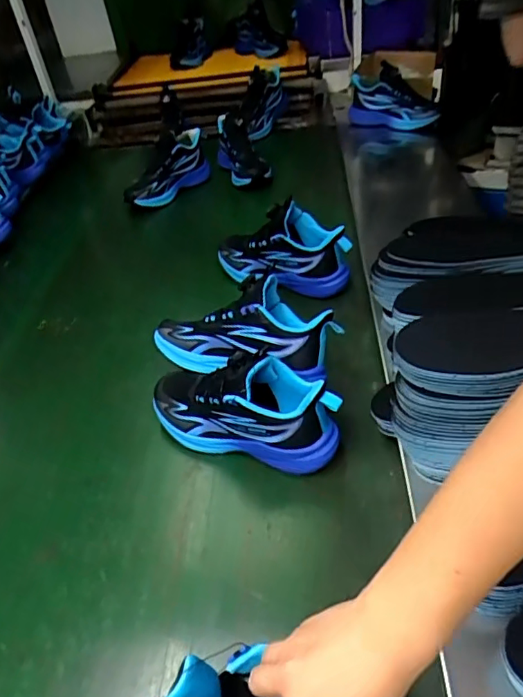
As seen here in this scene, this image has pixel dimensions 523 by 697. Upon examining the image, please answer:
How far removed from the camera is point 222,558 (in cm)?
53.3

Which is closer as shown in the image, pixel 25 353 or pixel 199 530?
pixel 199 530

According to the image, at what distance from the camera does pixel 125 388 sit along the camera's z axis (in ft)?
2.586

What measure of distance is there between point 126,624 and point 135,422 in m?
0.281

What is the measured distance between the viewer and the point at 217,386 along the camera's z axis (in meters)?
0.616

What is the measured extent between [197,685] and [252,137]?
1282mm

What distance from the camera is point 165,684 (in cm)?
46.6

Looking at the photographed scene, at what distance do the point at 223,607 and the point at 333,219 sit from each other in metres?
0.932

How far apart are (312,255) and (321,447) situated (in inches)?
13.55

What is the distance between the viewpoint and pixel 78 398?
0.783 m

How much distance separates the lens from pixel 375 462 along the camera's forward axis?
0.622 m

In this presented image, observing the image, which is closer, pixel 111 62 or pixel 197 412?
pixel 197 412

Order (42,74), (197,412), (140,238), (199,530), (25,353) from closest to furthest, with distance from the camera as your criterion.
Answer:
(199,530), (197,412), (25,353), (140,238), (42,74)

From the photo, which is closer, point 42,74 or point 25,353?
point 25,353

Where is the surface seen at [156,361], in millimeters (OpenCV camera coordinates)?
(-158, 19, 797)

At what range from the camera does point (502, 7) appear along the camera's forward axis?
0.908 m

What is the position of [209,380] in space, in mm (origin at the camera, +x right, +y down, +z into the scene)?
(-62, 38, 630)

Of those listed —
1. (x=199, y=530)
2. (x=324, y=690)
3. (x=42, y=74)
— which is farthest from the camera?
(x=42, y=74)

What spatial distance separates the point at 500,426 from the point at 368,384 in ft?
1.439

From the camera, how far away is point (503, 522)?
278 millimetres

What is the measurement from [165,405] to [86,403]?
17.3cm

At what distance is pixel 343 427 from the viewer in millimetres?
676

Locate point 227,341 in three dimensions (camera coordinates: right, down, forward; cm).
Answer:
(-4.3, -0.9, 67.6)
